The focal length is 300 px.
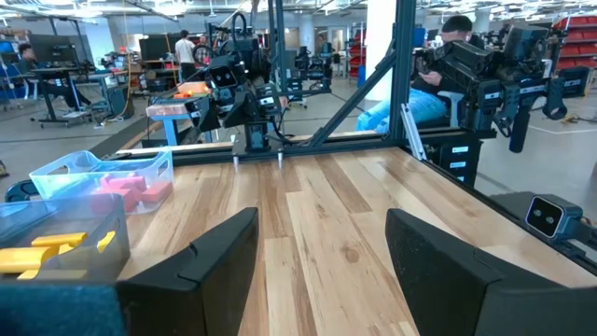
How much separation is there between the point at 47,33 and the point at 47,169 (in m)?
5.20

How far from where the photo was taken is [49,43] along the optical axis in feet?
13.24

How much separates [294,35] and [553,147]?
11.764 feet

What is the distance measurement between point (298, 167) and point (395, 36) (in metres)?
0.38

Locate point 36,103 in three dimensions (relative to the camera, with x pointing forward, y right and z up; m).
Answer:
(4.898, -4.323, 1.106)

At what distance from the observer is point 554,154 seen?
3372 millimetres

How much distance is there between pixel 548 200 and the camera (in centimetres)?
38.7

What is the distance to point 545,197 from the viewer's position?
15.49 inches

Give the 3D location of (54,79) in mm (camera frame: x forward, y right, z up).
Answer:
(4290, -3534, 1304)

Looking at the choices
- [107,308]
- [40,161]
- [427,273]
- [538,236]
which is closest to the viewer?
[107,308]

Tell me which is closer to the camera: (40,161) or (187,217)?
(187,217)

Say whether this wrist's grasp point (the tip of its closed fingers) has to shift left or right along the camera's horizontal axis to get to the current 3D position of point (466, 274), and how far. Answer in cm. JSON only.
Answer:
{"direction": "right", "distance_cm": 2.7}

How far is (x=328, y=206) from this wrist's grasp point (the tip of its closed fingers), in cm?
40.5

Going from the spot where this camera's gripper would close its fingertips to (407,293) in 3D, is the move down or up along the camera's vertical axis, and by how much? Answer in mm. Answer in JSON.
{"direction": "down", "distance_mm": 19}

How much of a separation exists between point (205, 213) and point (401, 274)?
17.96 inches

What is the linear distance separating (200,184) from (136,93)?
4.77 metres

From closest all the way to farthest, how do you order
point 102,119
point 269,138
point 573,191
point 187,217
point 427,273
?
1. point 427,273
2. point 187,217
3. point 269,138
4. point 573,191
5. point 102,119

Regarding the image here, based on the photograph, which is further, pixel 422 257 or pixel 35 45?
pixel 35 45

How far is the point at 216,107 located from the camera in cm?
56.7

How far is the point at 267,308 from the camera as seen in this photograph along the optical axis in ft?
1.03

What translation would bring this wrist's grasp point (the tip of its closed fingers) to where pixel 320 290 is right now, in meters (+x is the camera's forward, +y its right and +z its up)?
(0.224, 0.012, -0.114)

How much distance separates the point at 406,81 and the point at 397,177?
26.5 cm

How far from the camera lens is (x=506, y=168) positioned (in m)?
3.08

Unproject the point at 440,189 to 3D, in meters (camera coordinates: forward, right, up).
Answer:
(0.552, 0.257, -0.035)

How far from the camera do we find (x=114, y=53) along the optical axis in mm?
4297

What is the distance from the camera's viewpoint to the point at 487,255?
0.07 meters

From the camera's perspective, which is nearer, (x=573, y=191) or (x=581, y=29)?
(x=573, y=191)
